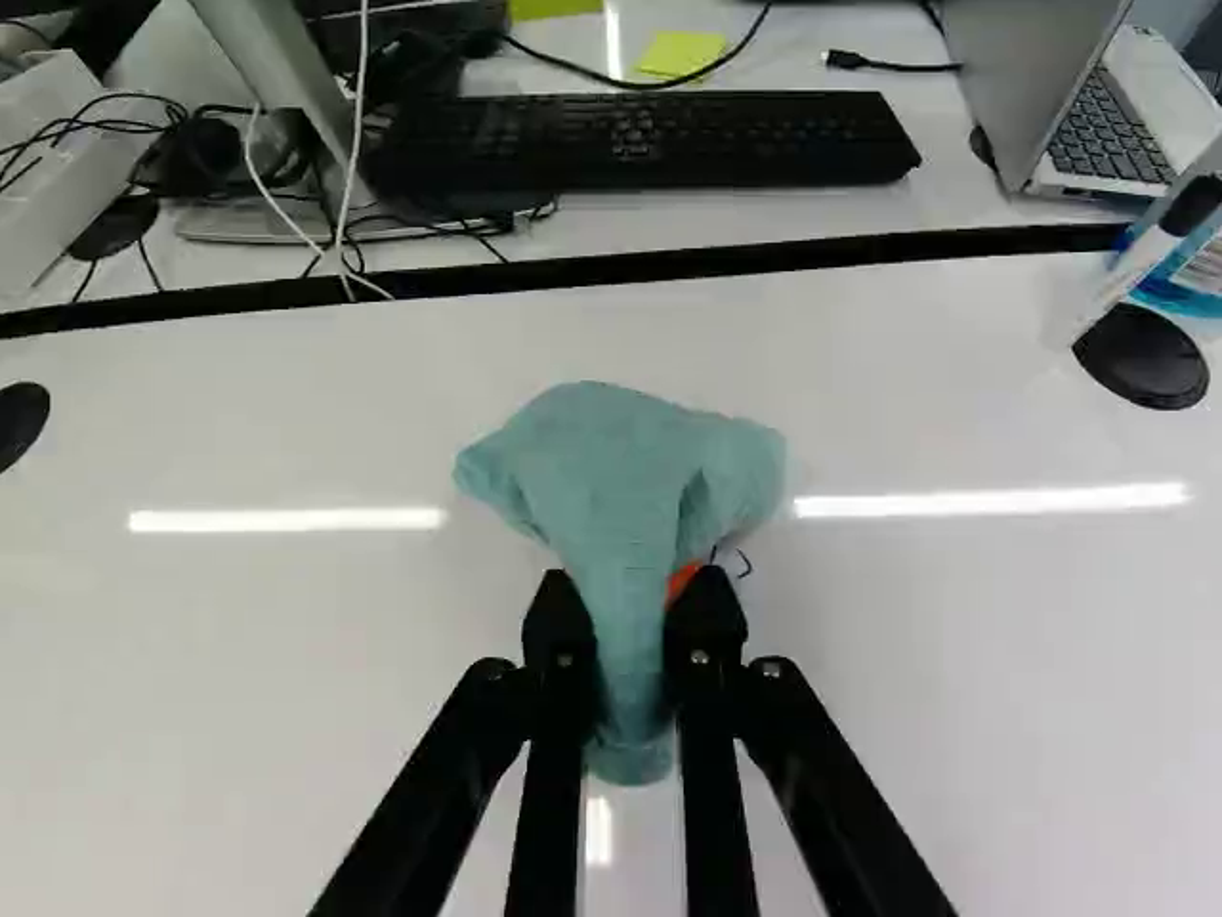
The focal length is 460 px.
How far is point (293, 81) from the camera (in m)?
0.29
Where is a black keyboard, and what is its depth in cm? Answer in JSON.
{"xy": [642, 138], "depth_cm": 36.7}
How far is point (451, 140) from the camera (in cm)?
37.7
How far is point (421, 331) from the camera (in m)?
0.34
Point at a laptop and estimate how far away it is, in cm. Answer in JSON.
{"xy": [1054, 77], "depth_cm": 29.6}
